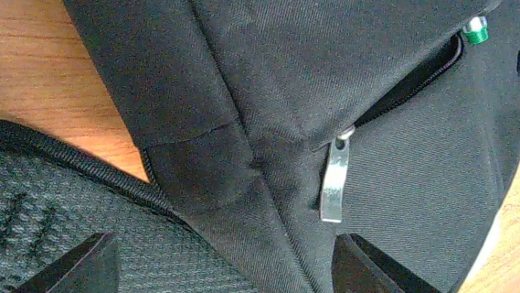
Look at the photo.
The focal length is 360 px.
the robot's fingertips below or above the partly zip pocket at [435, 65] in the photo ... below
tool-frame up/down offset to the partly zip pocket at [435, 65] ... up 32 mm
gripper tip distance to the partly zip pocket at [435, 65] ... 119 mm
